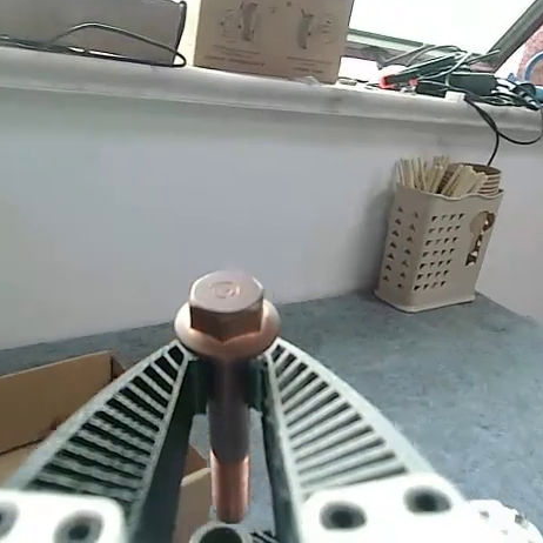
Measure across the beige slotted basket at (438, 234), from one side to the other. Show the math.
Physical span ≈ 14.1 cm
Edges: (385, 239), (484, 257)
Span in pixels = √((484 − 385)² + (257 − 239)²) = 101 px
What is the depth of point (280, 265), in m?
0.65
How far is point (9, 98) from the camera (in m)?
0.44
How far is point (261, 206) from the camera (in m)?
0.60
